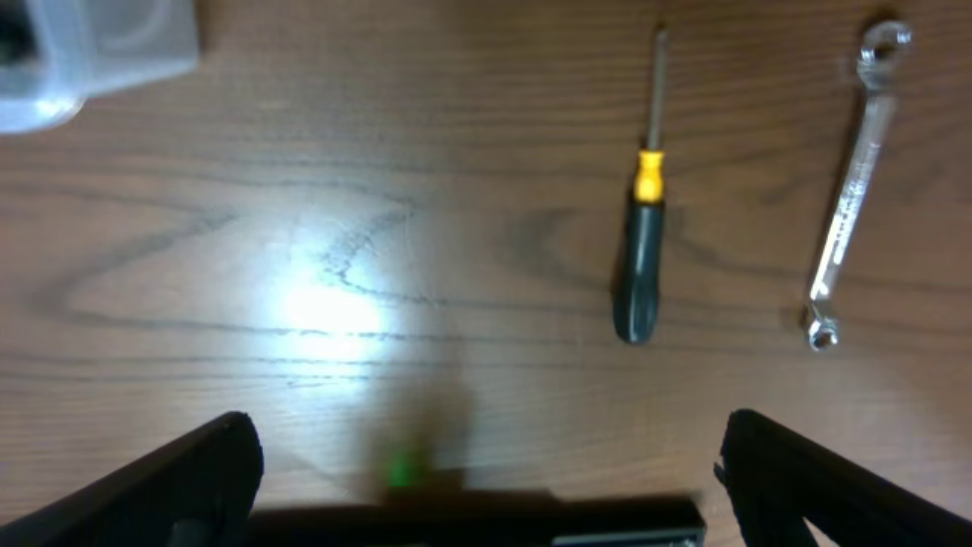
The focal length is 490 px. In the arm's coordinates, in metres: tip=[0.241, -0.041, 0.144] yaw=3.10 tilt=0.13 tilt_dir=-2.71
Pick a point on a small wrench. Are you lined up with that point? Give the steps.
Small wrench: pixel (886, 44)
Spot straight below the gripper: (446, 226)
Error right in the picture ≈ 0.200 m
Error up in the picture ≈ 0.083 m
Picture right, in the arm's axes = (cos(yaw), sin(yaw)) = (cos(3.10), sin(3.10)) = (-0.999, 0.042)
Picture up, in the arm's axes = (-sin(yaw), cos(yaw)) = (-0.042, -0.999)
Move = error right × picture right + error up × picture up = 0.200 × (-0.999, 0.042) + 0.083 × (-0.042, -0.999) = (-0.203, -0.075) m
New position = tip + move = (0.241, -0.041) + (-0.203, -0.075) = (0.038, -0.116) m
Length of the move = √((-0.203)² + (-0.075)²) = 0.216 m
Lined up (within 0.02 m)? 0.216 ≥ 0.02, so no
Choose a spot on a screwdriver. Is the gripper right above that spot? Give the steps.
Screwdriver: pixel (635, 297)
Spot straight below the gripper: (446, 226)
Error right in the picture ≈ 0.092 m
Error up in the picture ≈ -0.033 m
Picture right, in the arm's axes = (cos(yaw), sin(yaw)) = (cos(3.10), sin(3.10)) = (-0.999, 0.042)
Picture up, in the arm's axes = (-sin(yaw), cos(yaw)) = (-0.042, -0.999)
Move = error right × picture right + error up × picture up = 0.092 × (-0.999, 0.042) + (-0.033) × (-0.042, -0.999) = (-0.091, 0.037) m
New position = tip + move = (0.241, -0.041) + (-0.091, 0.037) = (0.150, -0.004) m
Length of the move = √((-0.091)² + 0.037²) = 0.098 m
Lined up (within 0.02 m)? 0.098 ≥ 0.02, so no
